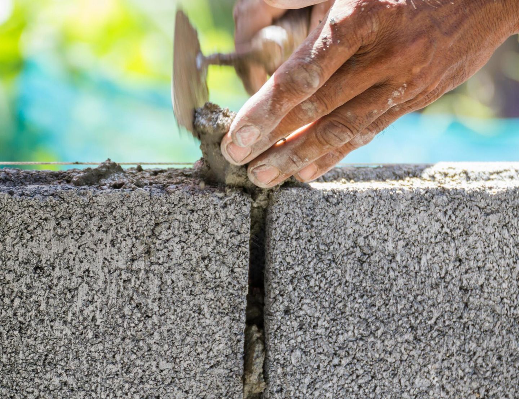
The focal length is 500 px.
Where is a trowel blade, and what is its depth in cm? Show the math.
Pixel: (188, 73)
Endpoints: (180, 10), (195, 136)
Size in pixels = sqrt((195 - 180)**2 + (136 - 10)**2) = 127 px
Physical size ~ 8.0 cm
Depth = focal length * physical size / size in pixels = 500 * 8.0 / 127 = 31.5 cm
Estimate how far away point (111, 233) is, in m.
0.287
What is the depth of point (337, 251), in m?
0.309
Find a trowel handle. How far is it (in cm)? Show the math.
Pixel: (269, 42)
Endpoints: (206, 64), (309, 23)
Size in pixels = sqrt((309 - 206)**2 + (64 - 23)**2) = 111 px
Physical size ~ 7.0 cm
Depth = focal length * physical size / size in pixels = 500 * 7.0 / 111 = 31.5 cm
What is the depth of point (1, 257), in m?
0.281
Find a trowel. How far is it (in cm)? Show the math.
Pixel: (254, 52)
Endpoints: (172, 85), (309, 21)
Size in pixels = sqrt((309 - 172)**2 + (85 - 21)**2) = 151 px
Physical size ~ 9.5 cm
Depth = focal length * physical size / size in pixels = 500 * 9.5 / 151 = 31.5 cm
